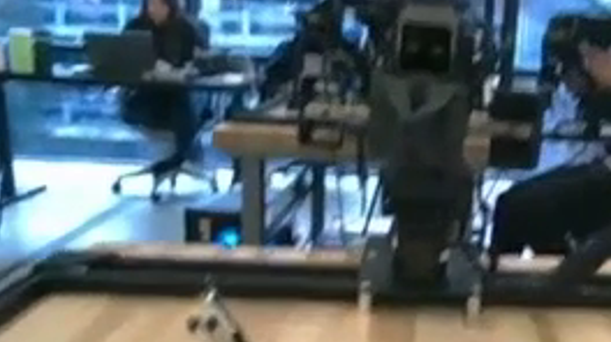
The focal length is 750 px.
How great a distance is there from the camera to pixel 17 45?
434.7cm

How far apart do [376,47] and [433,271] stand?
0.779ft

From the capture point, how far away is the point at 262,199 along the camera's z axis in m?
2.132

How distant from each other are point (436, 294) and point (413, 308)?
0.087 ft

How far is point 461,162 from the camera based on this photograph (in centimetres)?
57.3

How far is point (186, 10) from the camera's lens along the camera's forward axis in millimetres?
4513

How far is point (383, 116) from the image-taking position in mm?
535

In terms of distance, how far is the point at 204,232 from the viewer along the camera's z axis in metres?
2.685

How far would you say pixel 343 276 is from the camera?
2.560 ft

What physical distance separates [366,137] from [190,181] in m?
3.930

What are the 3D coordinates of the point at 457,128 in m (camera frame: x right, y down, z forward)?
(0.113, -0.032, 0.557)

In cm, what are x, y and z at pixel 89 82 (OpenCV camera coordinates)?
(-105.1, -43.2, 419.8)

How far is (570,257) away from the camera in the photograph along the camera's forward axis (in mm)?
719

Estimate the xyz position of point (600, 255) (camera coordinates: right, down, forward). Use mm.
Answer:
(291, 82, 703)

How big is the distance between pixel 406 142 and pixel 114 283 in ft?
1.249

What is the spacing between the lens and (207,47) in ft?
14.069

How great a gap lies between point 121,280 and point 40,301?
73mm

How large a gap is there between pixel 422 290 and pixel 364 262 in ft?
0.276
